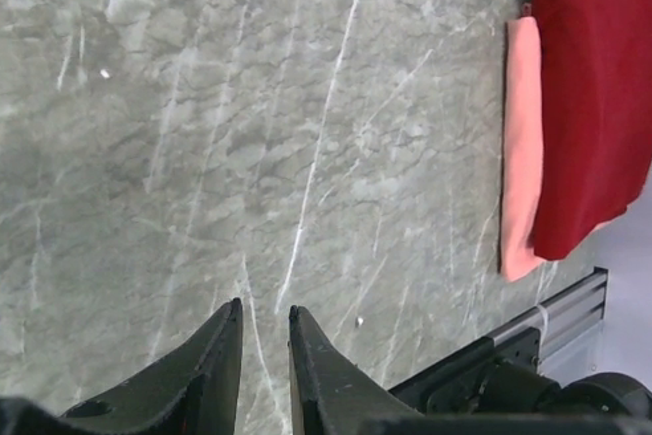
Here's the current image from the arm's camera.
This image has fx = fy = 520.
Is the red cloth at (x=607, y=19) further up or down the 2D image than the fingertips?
up
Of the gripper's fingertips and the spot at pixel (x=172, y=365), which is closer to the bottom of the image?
the spot at pixel (x=172, y=365)
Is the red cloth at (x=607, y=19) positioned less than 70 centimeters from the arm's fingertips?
yes
